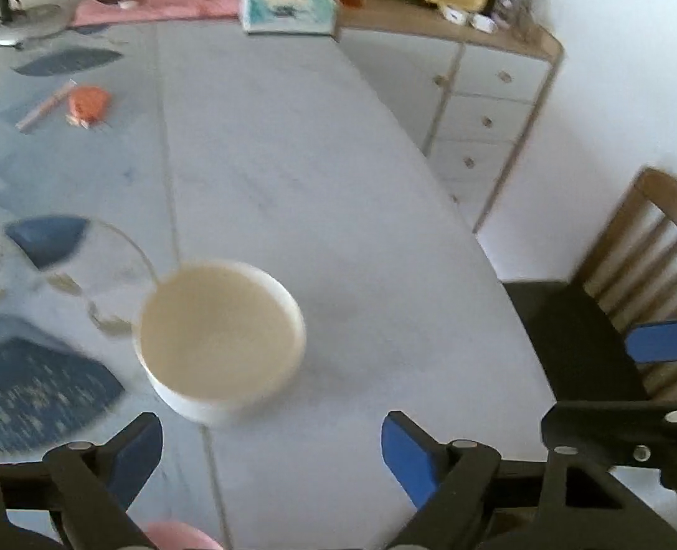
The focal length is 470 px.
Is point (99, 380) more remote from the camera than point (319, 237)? no
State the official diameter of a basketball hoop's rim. A standard basketball rim is 18 inches (about 46 cm) in diameter.
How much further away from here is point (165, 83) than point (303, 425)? about 27.6 centimeters
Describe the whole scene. A pale round bowl sits on a table with a grey and blue patterned covering, with a small orange-red item farther back. A white cabinet with wooden trim and drawers stands behind the table, and a wooden chair with a dark seat is to the right. Black and blue gripper parts show along the bottom edge.
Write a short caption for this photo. Pale bowl on a patterned tabletop
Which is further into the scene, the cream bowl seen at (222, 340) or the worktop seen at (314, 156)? the worktop
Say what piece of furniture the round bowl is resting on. A table
